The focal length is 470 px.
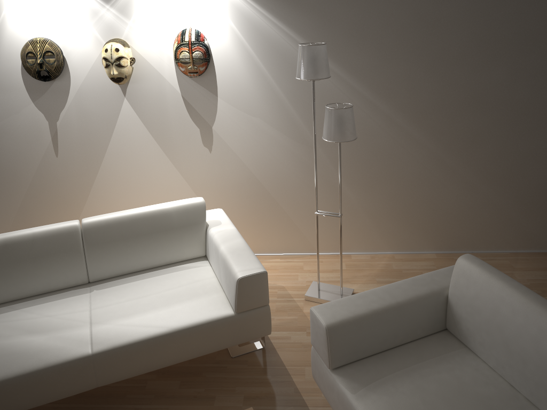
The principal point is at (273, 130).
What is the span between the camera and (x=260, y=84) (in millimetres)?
3321

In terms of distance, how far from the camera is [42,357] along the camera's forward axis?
214 cm

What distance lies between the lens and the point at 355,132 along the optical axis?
8.99ft

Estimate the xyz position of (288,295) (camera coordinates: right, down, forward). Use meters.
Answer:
(0.10, 1.11, 3.15)

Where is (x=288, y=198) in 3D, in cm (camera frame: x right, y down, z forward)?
(11, 52, 354)

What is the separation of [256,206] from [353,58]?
132cm

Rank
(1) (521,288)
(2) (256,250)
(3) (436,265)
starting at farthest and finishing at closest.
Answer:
(2) (256,250)
(3) (436,265)
(1) (521,288)

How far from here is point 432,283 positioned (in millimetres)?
2217

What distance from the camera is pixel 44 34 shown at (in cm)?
332

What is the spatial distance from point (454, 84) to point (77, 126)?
275cm

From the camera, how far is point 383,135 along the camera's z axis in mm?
3363

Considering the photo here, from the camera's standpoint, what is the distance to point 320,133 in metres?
3.39

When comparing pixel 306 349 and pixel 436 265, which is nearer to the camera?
pixel 306 349

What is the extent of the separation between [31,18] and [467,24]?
301 centimetres

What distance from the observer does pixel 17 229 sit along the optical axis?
12.3ft

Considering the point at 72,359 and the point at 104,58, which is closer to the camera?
the point at 72,359

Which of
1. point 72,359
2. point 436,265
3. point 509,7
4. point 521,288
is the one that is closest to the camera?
point 521,288

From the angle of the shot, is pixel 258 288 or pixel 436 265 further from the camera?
pixel 436 265

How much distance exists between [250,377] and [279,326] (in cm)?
42

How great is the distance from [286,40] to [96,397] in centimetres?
237

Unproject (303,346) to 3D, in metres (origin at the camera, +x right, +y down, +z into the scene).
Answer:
(0.17, 1.24, 2.67)

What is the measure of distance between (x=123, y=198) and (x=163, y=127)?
0.67 meters

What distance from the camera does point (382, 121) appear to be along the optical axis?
131 inches
